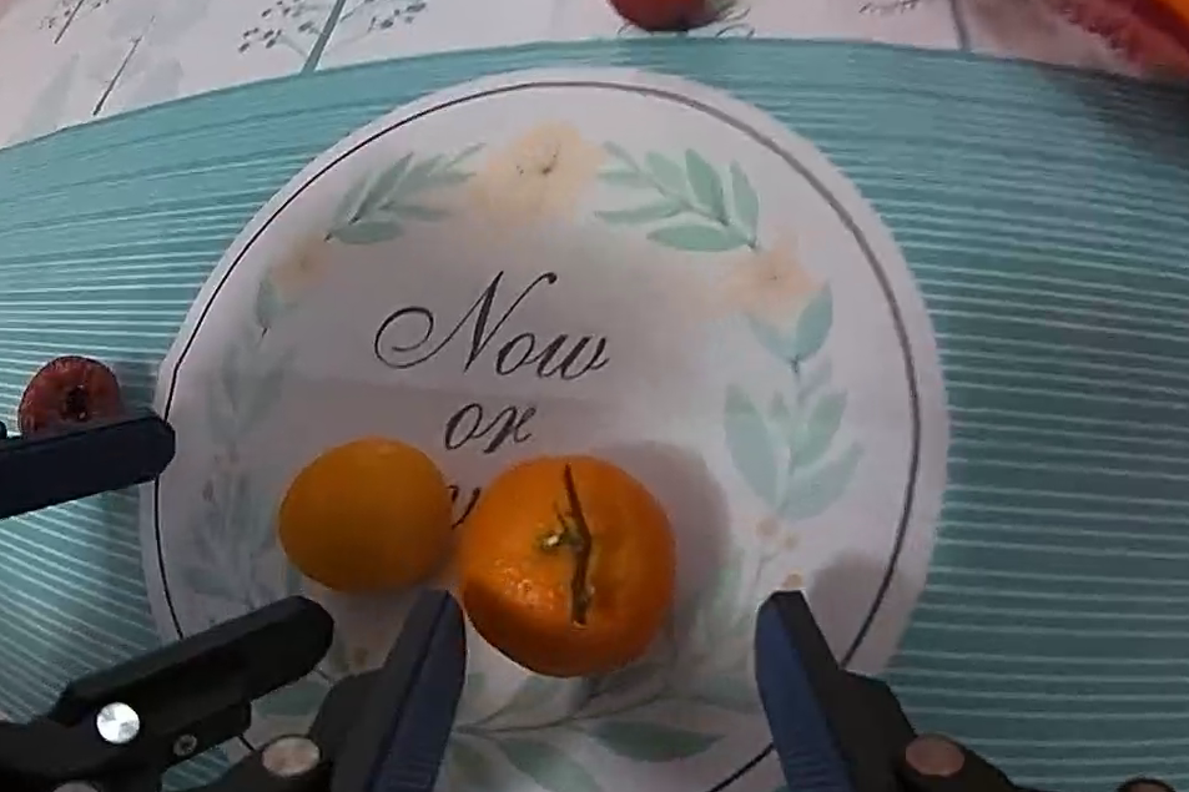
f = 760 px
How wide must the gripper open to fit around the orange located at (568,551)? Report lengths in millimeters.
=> 36
